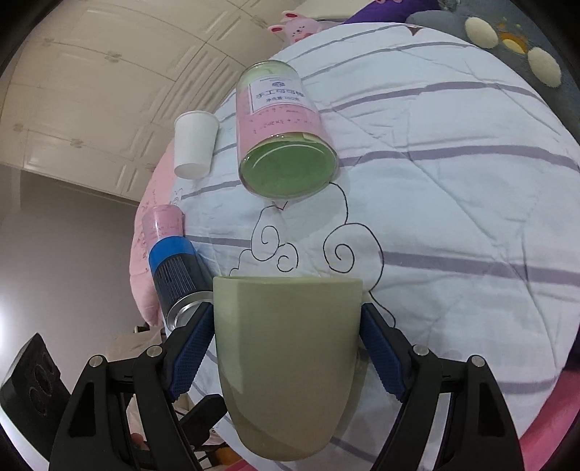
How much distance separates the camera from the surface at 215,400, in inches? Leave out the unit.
4.0
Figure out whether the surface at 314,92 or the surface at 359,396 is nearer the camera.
surface at 359,396
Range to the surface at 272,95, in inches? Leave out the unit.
5.1
